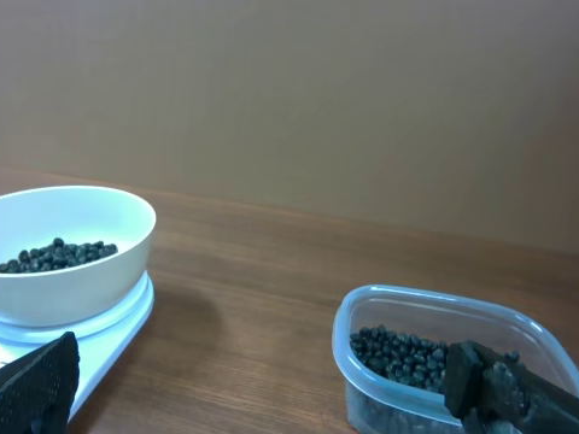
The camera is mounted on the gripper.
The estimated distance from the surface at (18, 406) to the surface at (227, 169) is 57.6 centimetres.
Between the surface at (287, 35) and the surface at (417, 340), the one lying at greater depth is the surface at (287, 35).
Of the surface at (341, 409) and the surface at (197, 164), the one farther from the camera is the surface at (197, 164).
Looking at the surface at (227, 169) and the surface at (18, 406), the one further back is the surface at (227, 169).
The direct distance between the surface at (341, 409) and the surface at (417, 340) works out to 8.3 centimetres.
